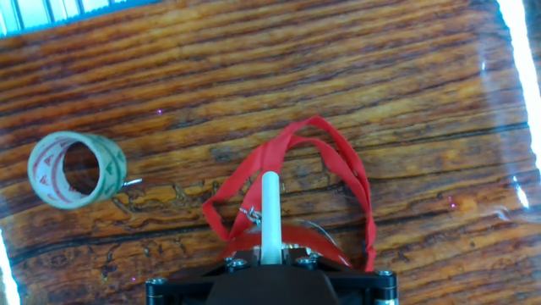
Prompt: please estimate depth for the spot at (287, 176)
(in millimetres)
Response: It's about 484 millimetres away.

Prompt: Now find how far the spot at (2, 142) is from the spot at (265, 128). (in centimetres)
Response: Looks like 33.9 centimetres.

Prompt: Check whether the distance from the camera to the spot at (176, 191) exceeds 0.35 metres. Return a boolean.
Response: True

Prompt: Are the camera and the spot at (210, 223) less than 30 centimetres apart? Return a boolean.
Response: False

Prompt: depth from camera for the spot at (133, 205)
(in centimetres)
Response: I'd say 49.0 centimetres.

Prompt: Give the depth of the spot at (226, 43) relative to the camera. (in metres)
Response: Maybe 0.480 metres.

